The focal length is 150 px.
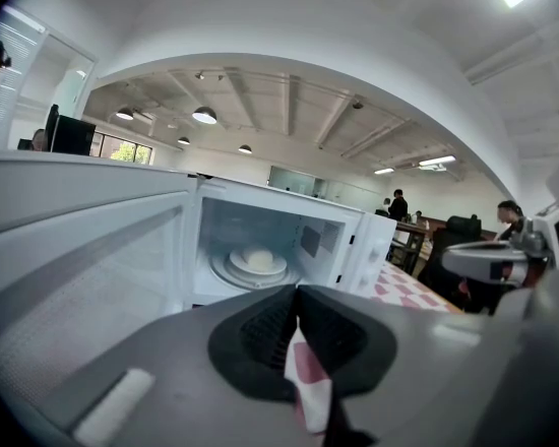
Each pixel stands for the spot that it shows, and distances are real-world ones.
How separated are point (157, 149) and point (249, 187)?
271.80 inches

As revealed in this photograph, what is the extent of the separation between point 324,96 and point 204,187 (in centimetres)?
417.9

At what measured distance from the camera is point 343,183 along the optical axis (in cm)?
512.3

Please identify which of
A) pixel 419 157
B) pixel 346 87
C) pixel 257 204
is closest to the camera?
pixel 257 204

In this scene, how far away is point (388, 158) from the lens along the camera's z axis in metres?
4.56

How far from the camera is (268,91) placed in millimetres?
3209

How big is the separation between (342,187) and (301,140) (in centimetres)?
227.3

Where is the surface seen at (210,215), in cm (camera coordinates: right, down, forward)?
(-21.3, -2.1, 45.9)

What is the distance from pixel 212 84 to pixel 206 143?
2.28 m

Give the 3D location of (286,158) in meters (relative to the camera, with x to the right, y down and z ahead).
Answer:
(0.218, -2.307, 5.170)

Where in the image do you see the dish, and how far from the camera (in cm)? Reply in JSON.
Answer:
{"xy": [277, 266], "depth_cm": 40.6}

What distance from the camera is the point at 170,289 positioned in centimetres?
19.2

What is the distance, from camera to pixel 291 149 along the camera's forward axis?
5.11 meters

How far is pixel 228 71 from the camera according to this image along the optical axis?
2.29 metres

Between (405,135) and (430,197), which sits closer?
(405,135)

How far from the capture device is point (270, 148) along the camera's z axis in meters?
5.12

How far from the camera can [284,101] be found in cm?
343.9

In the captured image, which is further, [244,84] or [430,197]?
[430,197]
